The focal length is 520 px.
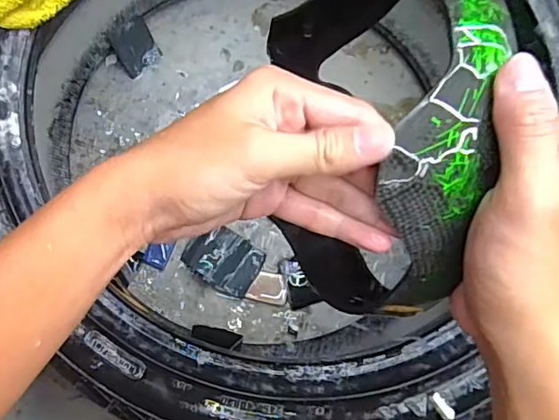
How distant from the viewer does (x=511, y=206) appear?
221 mm

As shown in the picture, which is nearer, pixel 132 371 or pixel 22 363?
pixel 22 363

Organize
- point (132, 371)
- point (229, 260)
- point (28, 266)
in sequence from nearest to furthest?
point (28, 266) → point (132, 371) → point (229, 260)

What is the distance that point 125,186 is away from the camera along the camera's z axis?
0.708 ft

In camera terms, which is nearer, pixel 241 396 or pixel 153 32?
pixel 241 396

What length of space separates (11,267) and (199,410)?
10.87 inches

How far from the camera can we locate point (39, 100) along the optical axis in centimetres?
65.8

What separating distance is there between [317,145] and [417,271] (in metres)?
0.083

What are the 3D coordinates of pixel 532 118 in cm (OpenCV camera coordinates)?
(9.2, -3.4, 22.0)

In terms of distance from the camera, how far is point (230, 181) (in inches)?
8.46

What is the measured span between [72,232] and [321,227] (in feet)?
0.390

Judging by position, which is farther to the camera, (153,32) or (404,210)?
(153,32)

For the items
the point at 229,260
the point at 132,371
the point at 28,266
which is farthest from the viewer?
the point at 229,260

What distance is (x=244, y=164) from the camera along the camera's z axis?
0.215 metres

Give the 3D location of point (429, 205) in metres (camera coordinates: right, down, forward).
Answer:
(0.061, -0.002, 0.242)

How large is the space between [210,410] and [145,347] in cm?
7.5

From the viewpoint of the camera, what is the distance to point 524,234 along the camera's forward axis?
22.0 centimetres

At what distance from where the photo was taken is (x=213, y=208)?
0.725ft

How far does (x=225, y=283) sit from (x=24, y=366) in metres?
0.486

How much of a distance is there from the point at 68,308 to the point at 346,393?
30.5cm

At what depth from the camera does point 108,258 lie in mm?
220

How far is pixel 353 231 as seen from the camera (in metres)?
0.259

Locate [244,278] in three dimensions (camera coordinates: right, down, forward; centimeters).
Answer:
(-5.0, 9.0, 69.1)
